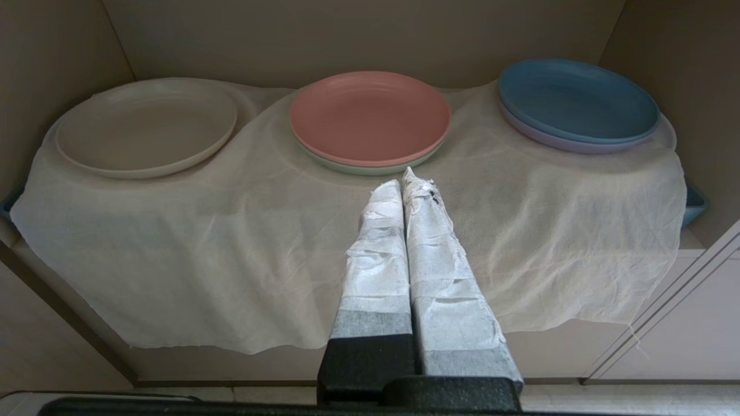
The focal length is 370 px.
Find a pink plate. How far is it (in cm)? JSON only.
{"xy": [370, 115], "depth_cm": 48.7}
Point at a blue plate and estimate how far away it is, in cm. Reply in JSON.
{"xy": [578, 98], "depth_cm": 52.1}
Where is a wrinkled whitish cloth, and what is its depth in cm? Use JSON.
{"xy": [243, 243], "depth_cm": 40.8}
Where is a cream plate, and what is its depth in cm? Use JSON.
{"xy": [147, 125], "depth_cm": 47.3}
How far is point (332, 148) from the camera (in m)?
0.430
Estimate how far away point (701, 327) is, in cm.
56.7
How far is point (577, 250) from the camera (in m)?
0.432
